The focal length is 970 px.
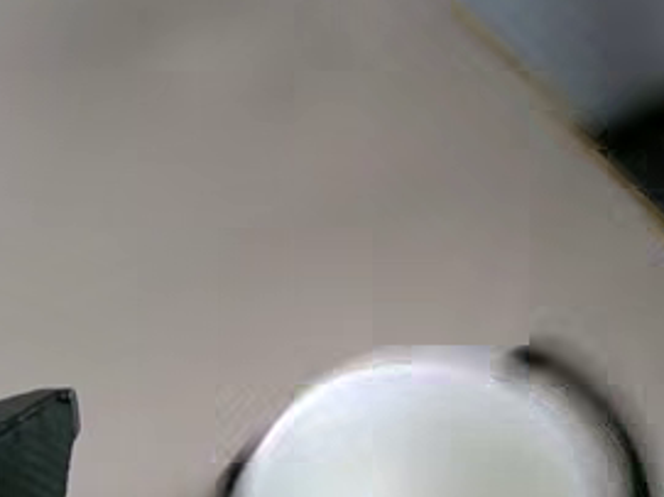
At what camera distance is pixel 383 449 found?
22.8 cm

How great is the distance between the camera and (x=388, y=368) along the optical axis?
22.5 centimetres

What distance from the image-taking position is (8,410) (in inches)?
3.50

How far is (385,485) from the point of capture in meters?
0.229

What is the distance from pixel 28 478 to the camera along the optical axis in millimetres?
85

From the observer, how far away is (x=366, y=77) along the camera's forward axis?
435 millimetres

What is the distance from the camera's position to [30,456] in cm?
8.6
